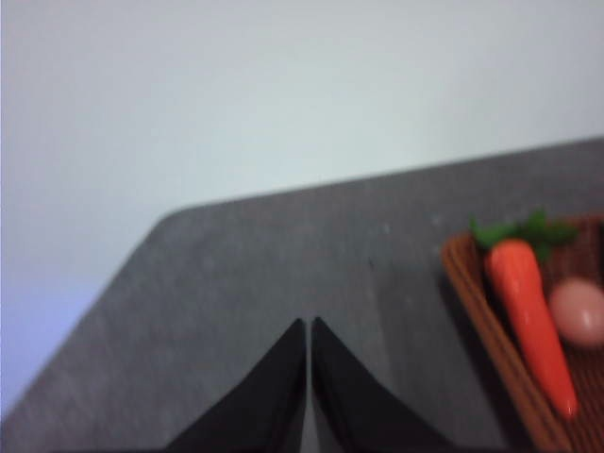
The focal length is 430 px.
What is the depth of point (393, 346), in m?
0.373
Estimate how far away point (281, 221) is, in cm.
64.3
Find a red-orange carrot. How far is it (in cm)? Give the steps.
Pixel: (511, 263)
Edges: (501, 242), (575, 413)
Size in pixels = √((575 - 501)² + (413 - 242)²) = 186 px
True size ≈ 13.4 cm
Distance from the camera = focal length × true size / size in pixels = 430 × 13.4 / 186 = 31.0 cm
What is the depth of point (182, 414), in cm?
34.7
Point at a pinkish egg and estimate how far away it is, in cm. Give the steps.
Pixel: (576, 301)
Edges: (576, 277), (576, 344)
Size in pixels = 344 - 277 = 67 px
True size ≈ 5.1 cm
Distance from the camera = focal length × true size / size in pixels = 430 × 5.1 / 67 = 32.7 cm
